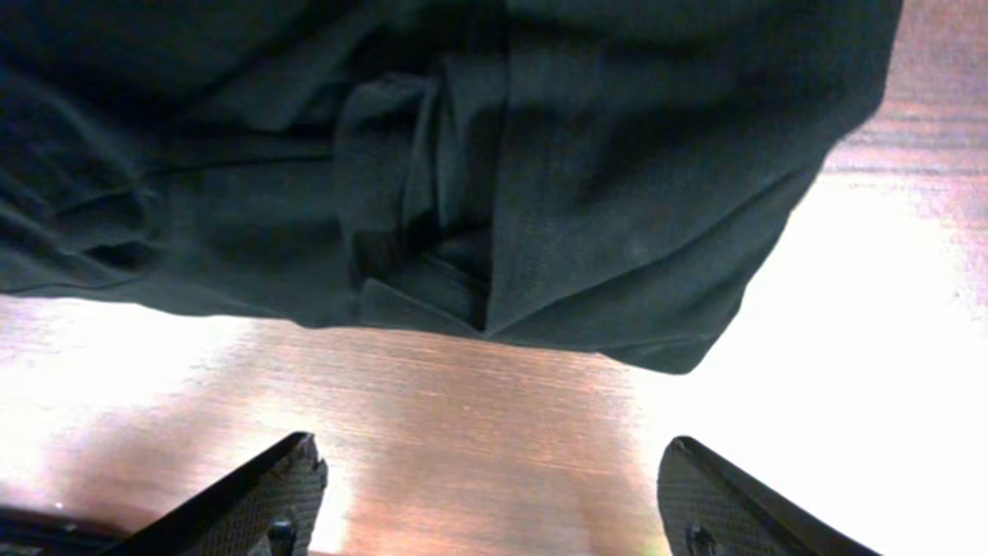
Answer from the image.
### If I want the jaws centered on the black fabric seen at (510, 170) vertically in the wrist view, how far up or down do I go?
3.5 cm up

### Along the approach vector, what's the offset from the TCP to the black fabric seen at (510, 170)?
about 8.9 cm

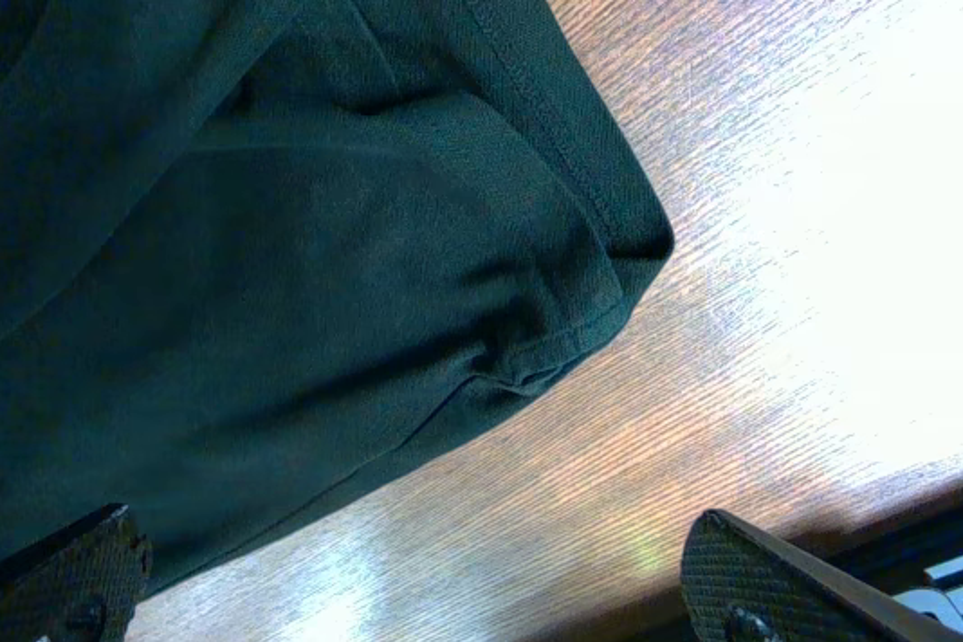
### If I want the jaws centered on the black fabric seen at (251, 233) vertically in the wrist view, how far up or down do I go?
1.0 cm up

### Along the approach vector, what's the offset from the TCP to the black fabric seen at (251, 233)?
about 14.4 cm

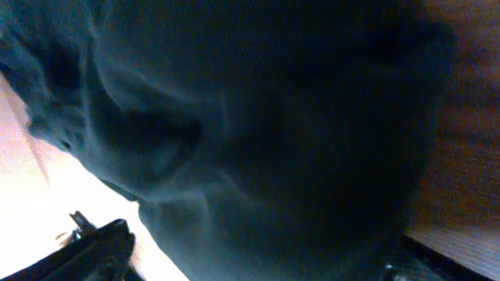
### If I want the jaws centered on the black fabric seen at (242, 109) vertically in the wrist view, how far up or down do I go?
4.7 cm up

